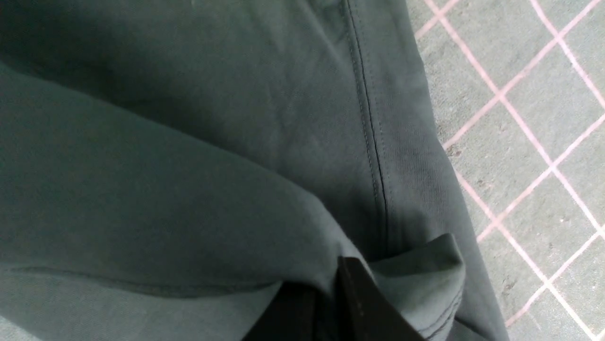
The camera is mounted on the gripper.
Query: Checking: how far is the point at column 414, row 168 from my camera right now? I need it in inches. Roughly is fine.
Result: The point at column 414, row 168 sits about 8 in away.
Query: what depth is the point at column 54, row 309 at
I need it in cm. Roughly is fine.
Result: Around 15 cm.
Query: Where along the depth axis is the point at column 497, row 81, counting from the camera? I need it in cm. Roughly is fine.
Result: Roughly 20 cm.
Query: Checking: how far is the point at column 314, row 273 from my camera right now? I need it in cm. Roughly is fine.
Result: The camera is 10 cm from the point at column 314, row 273.
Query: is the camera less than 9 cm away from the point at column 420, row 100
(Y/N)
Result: N
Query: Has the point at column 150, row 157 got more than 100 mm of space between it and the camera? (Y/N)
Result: Y
